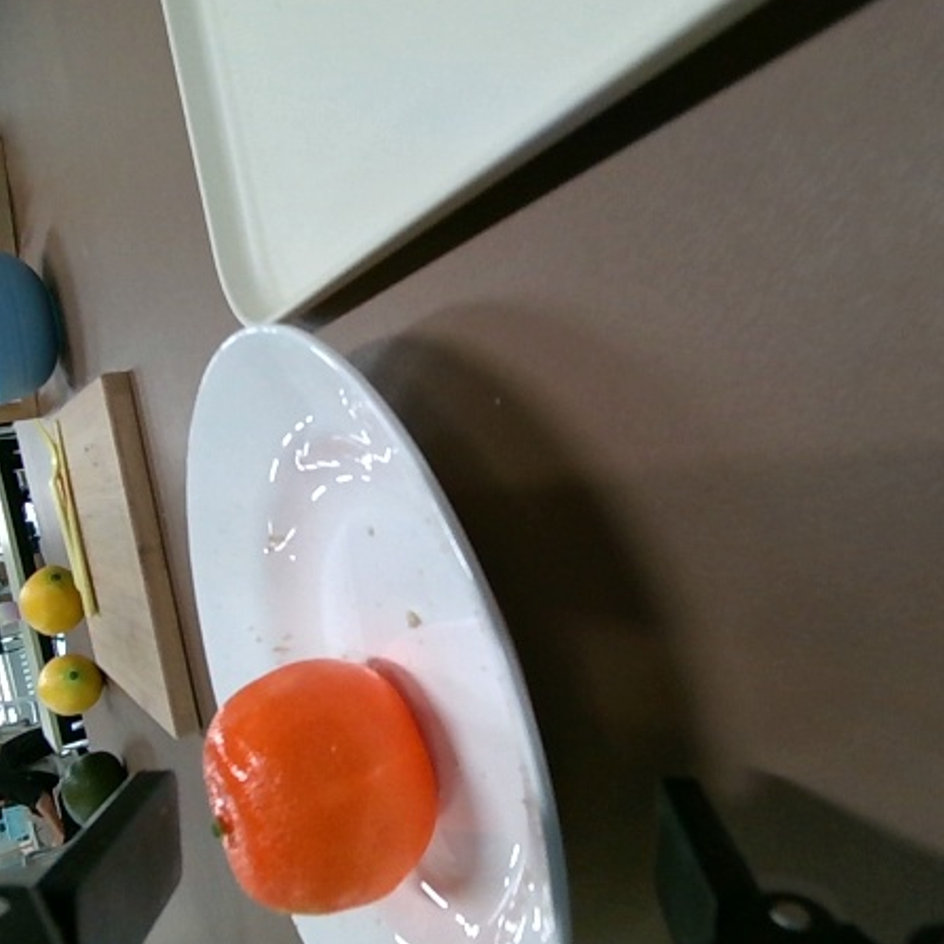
to get centred horizontally in the frame, the orange @ (319, 778) needs to go right.
Looking at the image, the white plate @ (330, 552) is positioned relative to the orange @ (319, 778) in this vertical direction: up.
Centring the white plate @ (330, 552) horizontally in the photo means moving it to the right.
